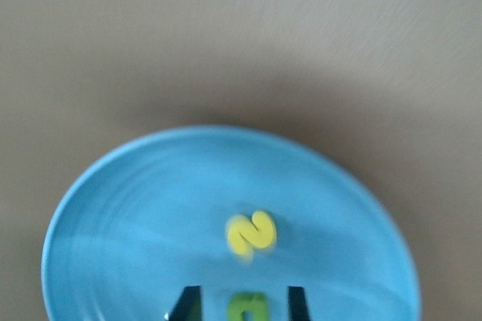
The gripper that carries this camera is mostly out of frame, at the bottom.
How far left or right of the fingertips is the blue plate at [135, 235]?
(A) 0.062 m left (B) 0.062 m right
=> (A)
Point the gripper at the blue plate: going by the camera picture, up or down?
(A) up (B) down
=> (A)
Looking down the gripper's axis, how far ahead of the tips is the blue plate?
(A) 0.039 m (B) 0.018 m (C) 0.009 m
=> (A)
